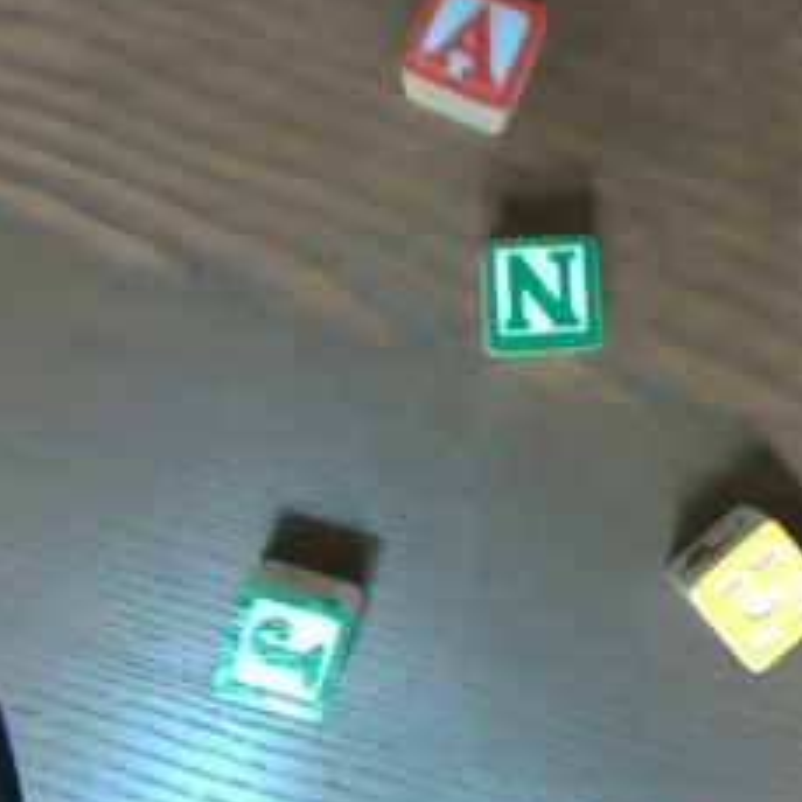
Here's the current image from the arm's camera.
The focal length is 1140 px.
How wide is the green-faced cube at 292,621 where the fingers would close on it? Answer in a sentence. For the green-faced cube at 292,621, the width is 1.2 inches.
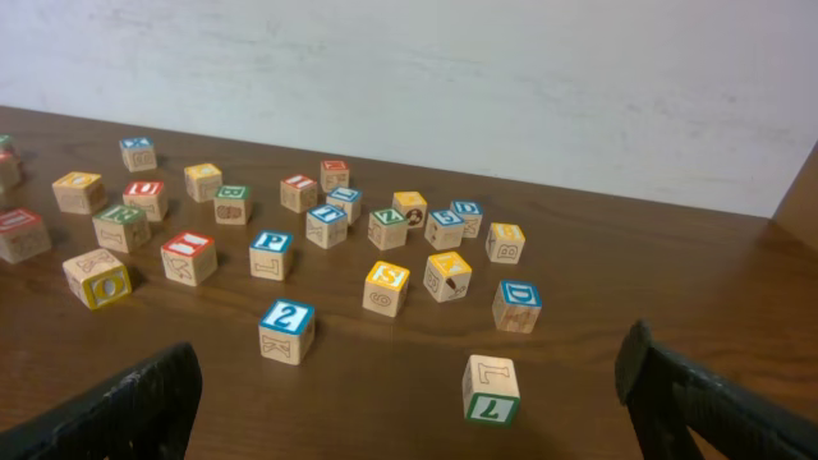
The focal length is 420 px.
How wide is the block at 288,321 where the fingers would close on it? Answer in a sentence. For the block at 288,321, the width is 1.5 inches.
